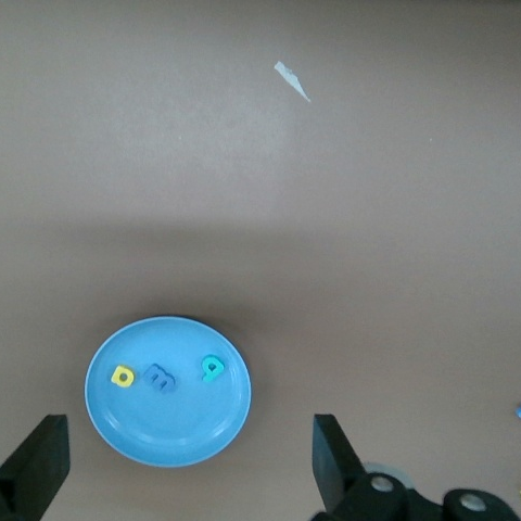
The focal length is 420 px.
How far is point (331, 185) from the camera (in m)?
0.48
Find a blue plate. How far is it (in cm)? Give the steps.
Location: (167, 384)
Endpoints: (85, 391), (250, 391)
Size in pixels = 250 - 85 = 165 px
Real size ≈ 19.8 cm
Distance from the camera = focal length × real size / size in pixels = 420 × 19.8 / 165 = 50.4 cm
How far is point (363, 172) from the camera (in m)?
0.48
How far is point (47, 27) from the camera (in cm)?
43.9
